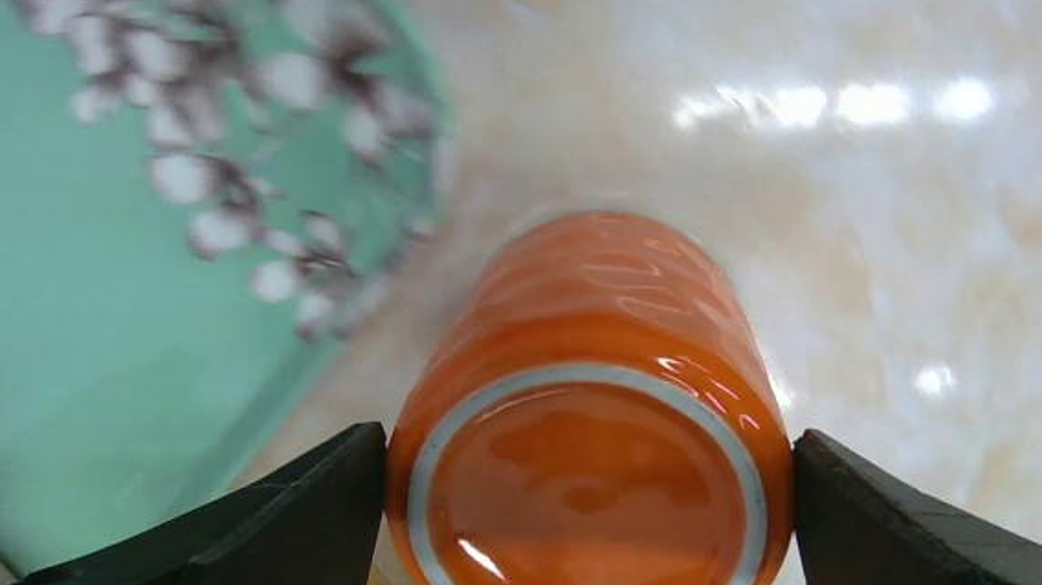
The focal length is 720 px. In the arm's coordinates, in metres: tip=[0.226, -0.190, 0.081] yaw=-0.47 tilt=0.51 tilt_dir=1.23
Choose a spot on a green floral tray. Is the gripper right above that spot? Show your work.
Green floral tray: at (217, 140)
Spot straight below the gripper: (584, 449)
Gap right in the picture ≈ -0.104 m
Gap up in the picture ≈ 0.058 m
Picture right, in the arm's axes = (cos(yaw), sin(yaw)) = (cos(-0.47), sin(-0.47)) = (0.892, -0.453)
Picture up, in the arm's axes = (-sin(yaw), cos(yaw)) = (0.453, 0.892)
Move = gap right × picture right + gap up × picture up = -0.104 × (0.892, -0.453) + 0.058 × (0.453, 0.892) = (-0.066, 0.099) m
Goal = tip + move = (0.226, -0.190) + (-0.066, 0.099) = (0.160, -0.091) m
Distance to move = √((-0.066)² + 0.099²) = 0.119 m
Lined up (within 0.02 m)? 0.119 ≥ 0.02, so no
